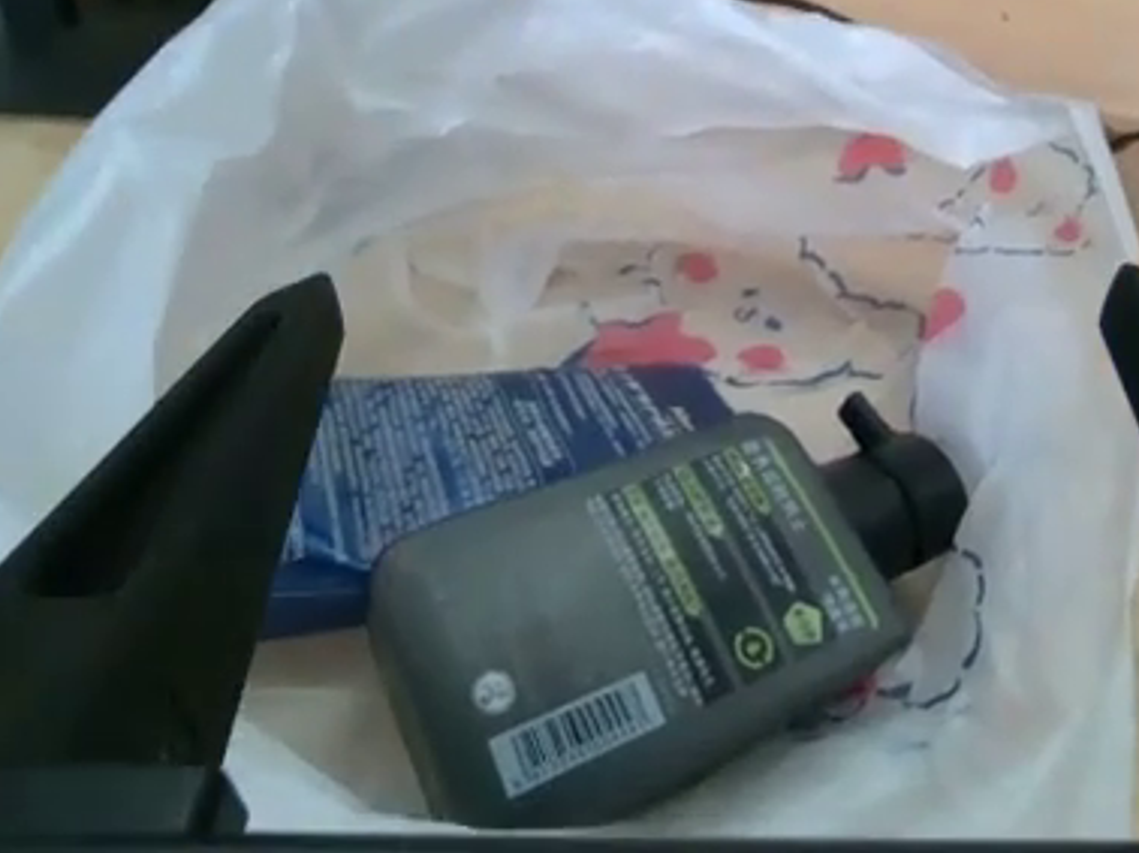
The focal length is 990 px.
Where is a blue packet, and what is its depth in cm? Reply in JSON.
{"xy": [435, 447], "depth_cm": 25.0}
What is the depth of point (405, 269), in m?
0.367
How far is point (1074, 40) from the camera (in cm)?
52.4
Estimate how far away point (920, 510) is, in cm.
23.5
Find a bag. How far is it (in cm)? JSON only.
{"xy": [604, 167], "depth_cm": 36.6}
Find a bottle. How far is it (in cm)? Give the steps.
Pixel: (637, 613)
Edges: (627, 458), (735, 755)
Apparent span = sqrt((735 - 627)^2 + (755 - 458)^2) = 316 px
Physical span: about 6.5 cm
Depth = focal length * physical span / apparent span = 990 * 6.5 / 316 = 20.4 cm
